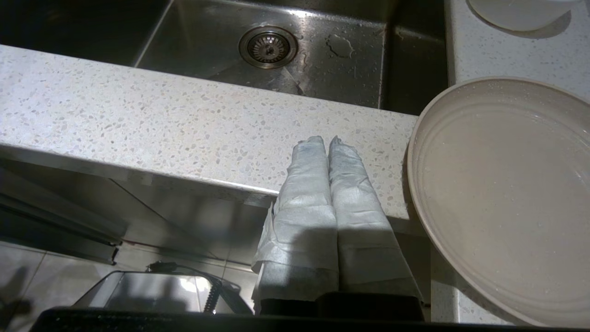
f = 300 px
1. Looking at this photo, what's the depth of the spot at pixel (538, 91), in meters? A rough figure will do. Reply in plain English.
The range from the camera to the spot at pixel (538, 91) is 0.26 m.
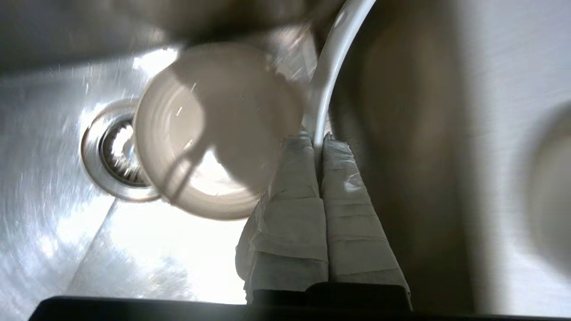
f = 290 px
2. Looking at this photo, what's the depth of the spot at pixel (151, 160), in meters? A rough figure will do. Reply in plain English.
The range from the camera to the spot at pixel (151, 160) is 0.34 m.
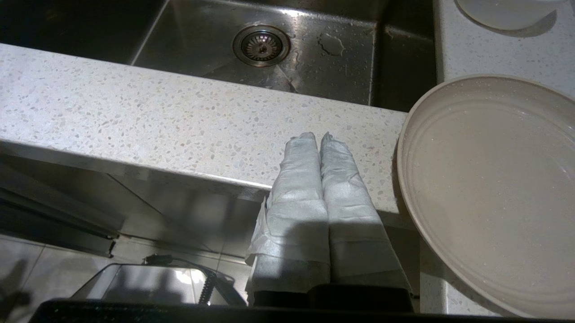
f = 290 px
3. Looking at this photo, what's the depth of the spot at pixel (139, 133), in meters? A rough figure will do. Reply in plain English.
The range from the camera to the spot at pixel (139, 133) is 0.26 m.
